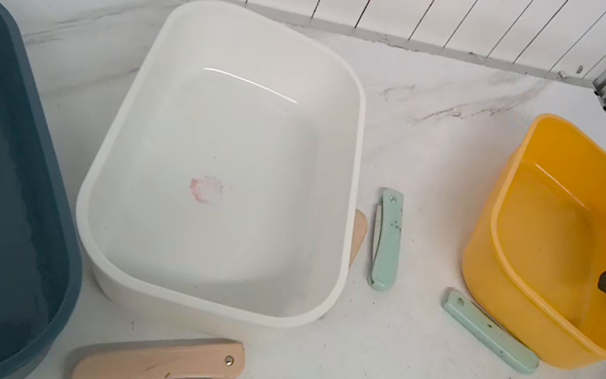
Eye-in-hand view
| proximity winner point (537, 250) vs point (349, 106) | point (349, 106) |
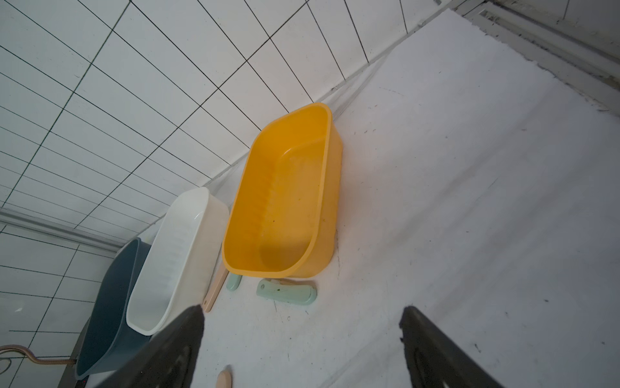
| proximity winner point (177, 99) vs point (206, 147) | point (177, 99) |
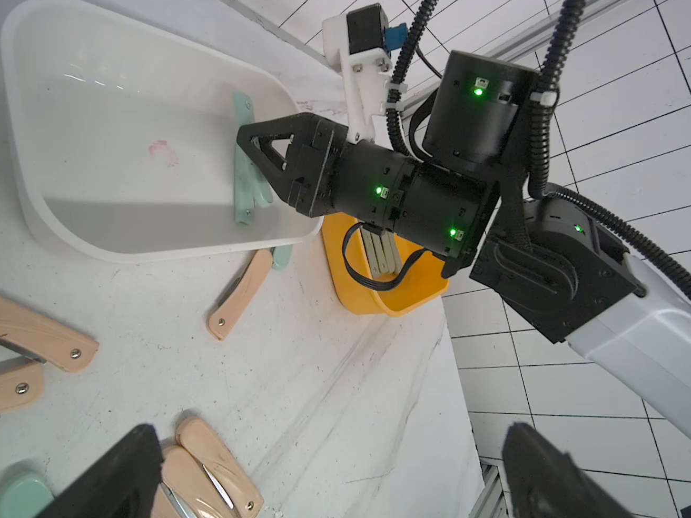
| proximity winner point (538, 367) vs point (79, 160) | point (79, 160) |
